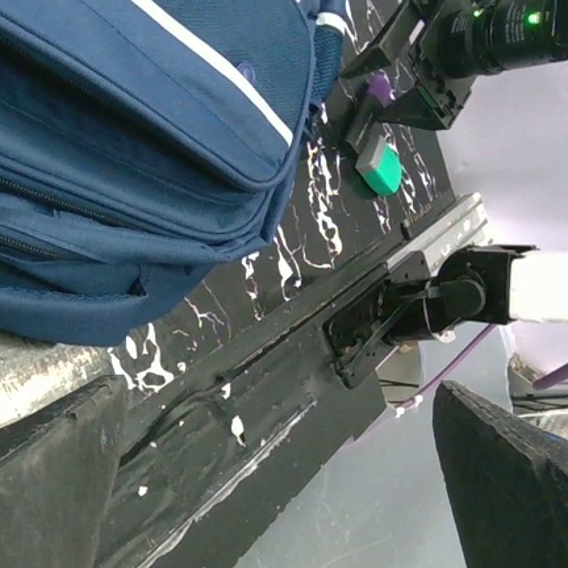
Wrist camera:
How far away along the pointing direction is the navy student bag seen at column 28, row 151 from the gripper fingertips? Approximately 13.9 centimeters
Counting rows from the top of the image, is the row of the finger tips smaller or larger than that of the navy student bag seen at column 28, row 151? Larger
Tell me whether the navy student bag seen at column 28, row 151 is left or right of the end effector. Left
